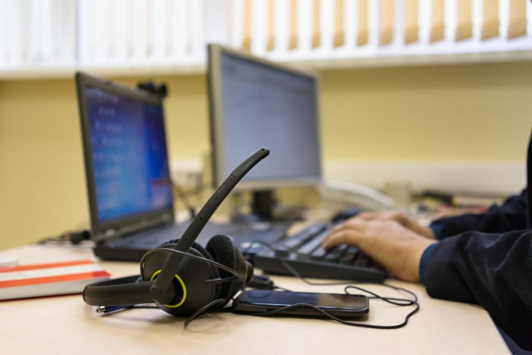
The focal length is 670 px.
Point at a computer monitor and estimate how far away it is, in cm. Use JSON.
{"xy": [263, 123], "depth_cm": 135.2}
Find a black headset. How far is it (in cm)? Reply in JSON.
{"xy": [185, 265], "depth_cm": 66.0}
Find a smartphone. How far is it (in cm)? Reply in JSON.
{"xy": [310, 298], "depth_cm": 72.0}
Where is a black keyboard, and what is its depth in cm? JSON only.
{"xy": [315, 257], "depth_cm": 86.7}
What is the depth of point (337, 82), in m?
1.847
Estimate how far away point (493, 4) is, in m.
1.660
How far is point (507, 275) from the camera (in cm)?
70.3
